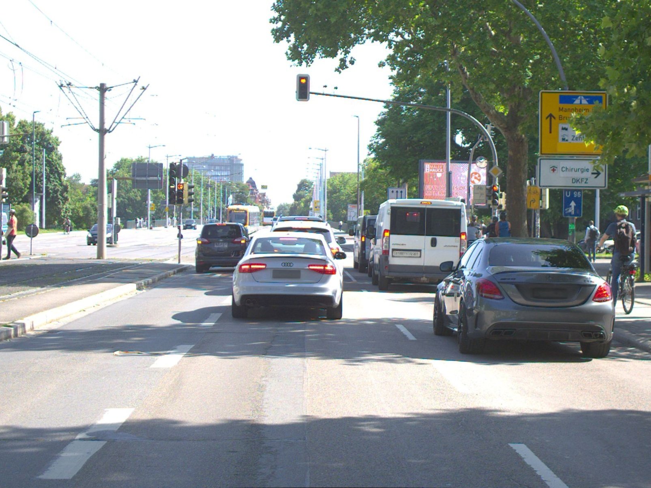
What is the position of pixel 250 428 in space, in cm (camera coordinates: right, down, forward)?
(-56, 135, 1030)

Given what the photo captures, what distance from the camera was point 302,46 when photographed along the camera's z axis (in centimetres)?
4917

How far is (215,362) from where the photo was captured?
49.5 feet

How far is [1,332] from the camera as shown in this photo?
18368mm

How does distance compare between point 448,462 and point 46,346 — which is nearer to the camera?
point 448,462

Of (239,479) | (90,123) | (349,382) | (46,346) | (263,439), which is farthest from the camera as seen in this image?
(90,123)

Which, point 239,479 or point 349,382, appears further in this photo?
point 349,382

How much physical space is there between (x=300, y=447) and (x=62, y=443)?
167 cm

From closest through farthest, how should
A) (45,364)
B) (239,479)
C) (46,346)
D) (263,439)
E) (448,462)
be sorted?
(239,479), (448,462), (263,439), (45,364), (46,346)

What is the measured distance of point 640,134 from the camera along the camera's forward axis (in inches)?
909

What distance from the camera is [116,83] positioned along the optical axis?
57.8m

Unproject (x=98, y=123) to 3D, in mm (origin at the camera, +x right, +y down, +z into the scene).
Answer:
(-9349, -4956, 57434)

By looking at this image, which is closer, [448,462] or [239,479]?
[239,479]

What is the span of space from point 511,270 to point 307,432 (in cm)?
630

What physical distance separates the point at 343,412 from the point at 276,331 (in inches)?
345

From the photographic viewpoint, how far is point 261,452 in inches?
366

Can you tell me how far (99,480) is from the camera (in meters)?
8.32

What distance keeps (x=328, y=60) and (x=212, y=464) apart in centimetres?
4101

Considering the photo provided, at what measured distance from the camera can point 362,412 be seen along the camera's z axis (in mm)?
11384

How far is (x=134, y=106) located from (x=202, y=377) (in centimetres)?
4477

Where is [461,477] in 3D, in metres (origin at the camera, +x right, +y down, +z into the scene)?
(0.84, 1.43, 8.61)

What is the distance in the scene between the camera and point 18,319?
2081 cm

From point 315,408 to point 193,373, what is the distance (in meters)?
2.91
